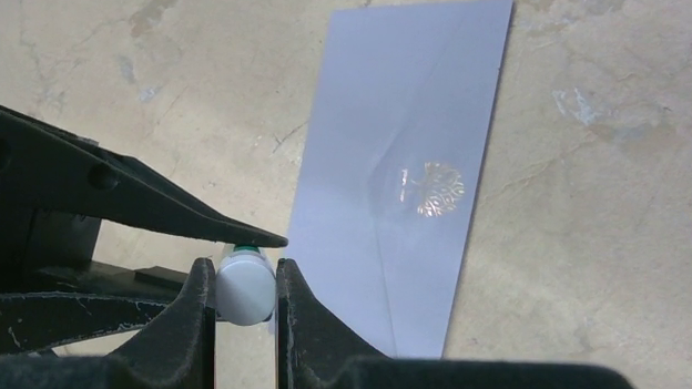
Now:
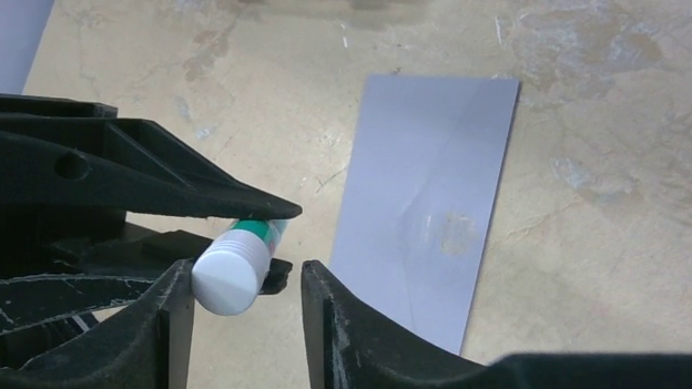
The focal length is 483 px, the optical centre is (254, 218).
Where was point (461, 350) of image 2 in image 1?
[446, 337]
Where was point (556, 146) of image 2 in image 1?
[560, 75]
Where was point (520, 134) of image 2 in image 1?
[515, 64]
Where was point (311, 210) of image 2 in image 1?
[266, 173]
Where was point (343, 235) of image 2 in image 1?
[303, 201]
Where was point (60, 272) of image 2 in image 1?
moved
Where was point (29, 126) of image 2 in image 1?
moved
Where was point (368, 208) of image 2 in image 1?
[333, 167]
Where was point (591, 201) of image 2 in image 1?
[607, 138]
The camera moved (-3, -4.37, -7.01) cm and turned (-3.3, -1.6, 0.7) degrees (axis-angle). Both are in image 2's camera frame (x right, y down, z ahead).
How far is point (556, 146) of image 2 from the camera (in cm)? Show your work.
In image 1: (560, 75)
Lens distortion: small
Without the rotation = (560, 75) rotated by (3.3, 1.6, -0.7) degrees = (583, 37)
Parallax in y = 37 - 146 = -109 px
Pixels from centre = 37 - 218 = -181 px
Depth = (focal length * move down - pixels from centre * move ahead) / parallax = (483 * (-4.37) - (-181) * (-7.01)) / (-109) = (-2110.71 - 1268.81) / (-109) = -3379.52 / (-109) = 31.0 cm
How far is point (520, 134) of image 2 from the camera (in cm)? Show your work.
In image 1: (515, 64)
Lens distortion: small
Without the rotation = (515, 64) rotated by (3.3, 1.6, -0.7) degrees = (536, 27)
Parallax in y = 27 - 134 = -107 px
Pixels from centre = 27 - 218 = -191 px
Depth = (focal length * move down - pixels from centre * move ahead) / parallax = (483 * (-4.37) - (-191) * (-7.01)) / (-107) = (-2110.71 - 1338.91) / (-107) = -3449.62 / (-107) = 32.2 cm
